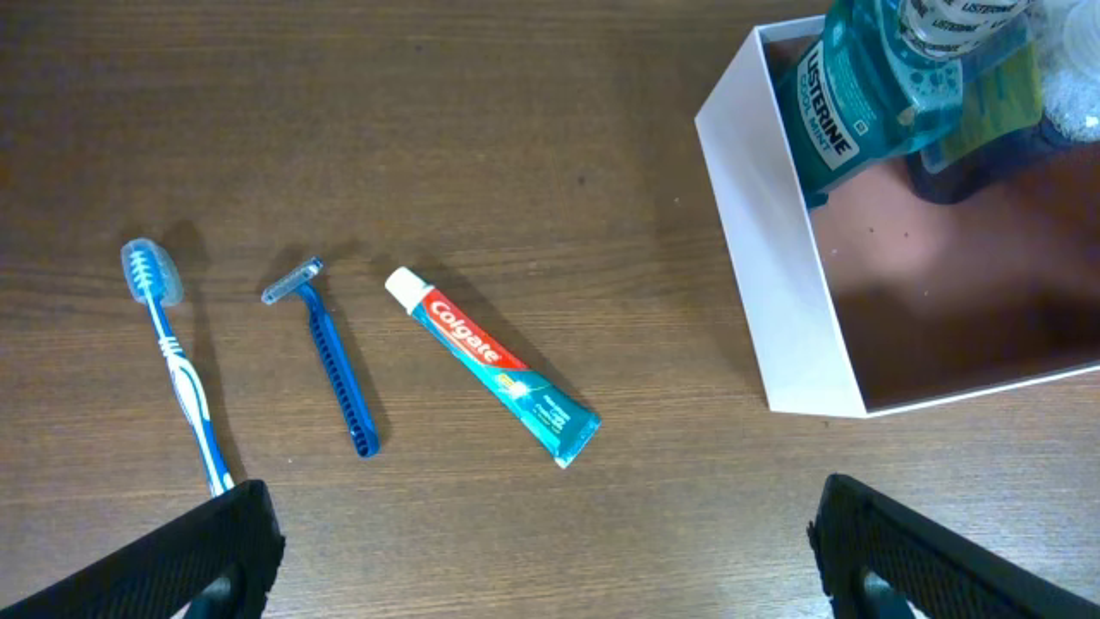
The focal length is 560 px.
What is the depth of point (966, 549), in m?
0.067
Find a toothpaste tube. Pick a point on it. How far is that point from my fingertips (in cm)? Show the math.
Where the fingertips would meet: pixel (545, 508), depth ≈ 9.5 cm
Toothpaste tube: pixel (559, 422), depth ≈ 31.4 cm
Forward = object depth − fingertip depth = 31.4 − 9.5 = 21.9 cm
Right of the fingertips ≈ 0.5 cm
Down from the fingertips ≈ 2.9 cm
Distance = √(forward² + right² + down²) = √(21.9² + 0.5² + 2.9²) = 22.1 cm
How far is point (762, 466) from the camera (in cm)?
32.7
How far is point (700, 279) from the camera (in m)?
0.341
